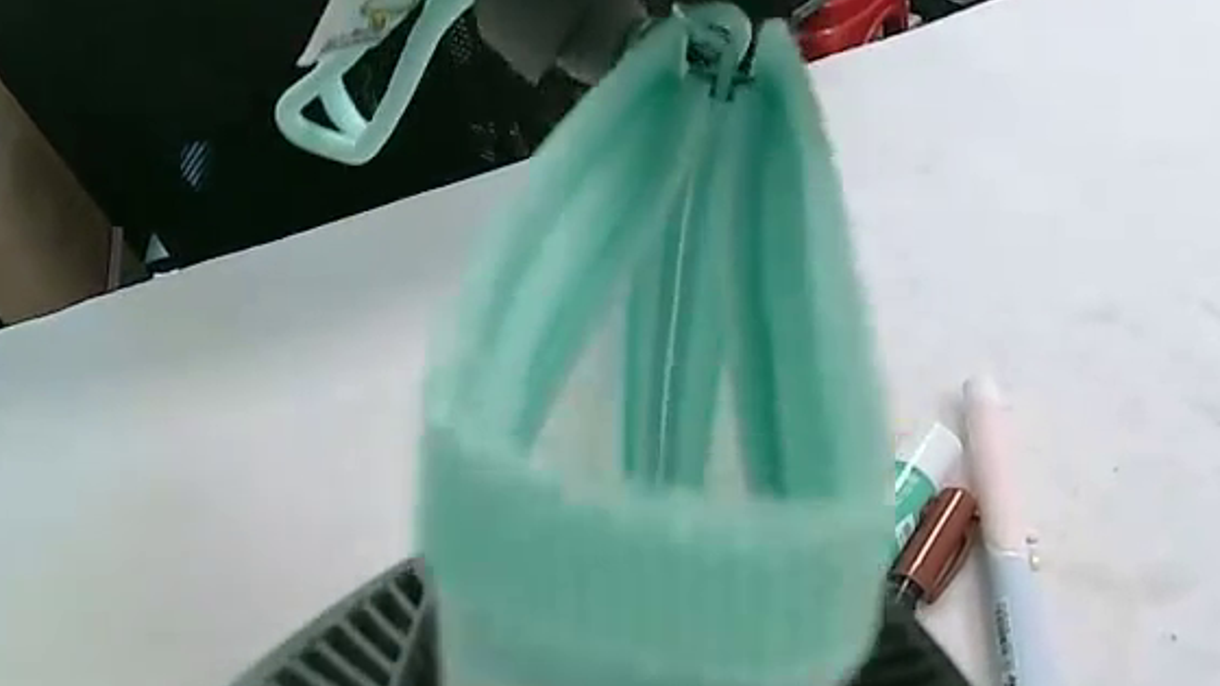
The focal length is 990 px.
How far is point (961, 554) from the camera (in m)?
0.276
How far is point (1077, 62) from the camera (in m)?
0.425
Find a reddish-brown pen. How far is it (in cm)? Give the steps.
Position in the image: (929, 562)
Opposite edges: (912, 535), (962, 562)
Size in the image = √((962 - 912)² + (562 - 535)²) = 57 px
Real size ≈ 1.5 cm
Depth = focal length · real size / size in the image = 990 · 1.5 / 57 = 26.1 cm
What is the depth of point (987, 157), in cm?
39.3
